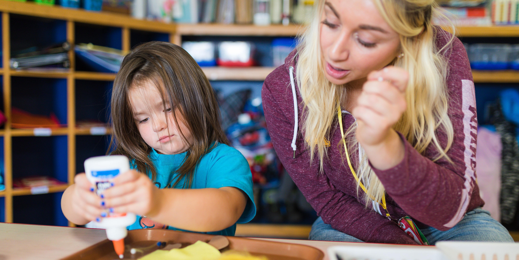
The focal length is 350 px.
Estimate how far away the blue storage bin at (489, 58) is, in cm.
237.7
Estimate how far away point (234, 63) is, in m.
2.459
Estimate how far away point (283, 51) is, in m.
2.479
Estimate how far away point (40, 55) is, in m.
1.934
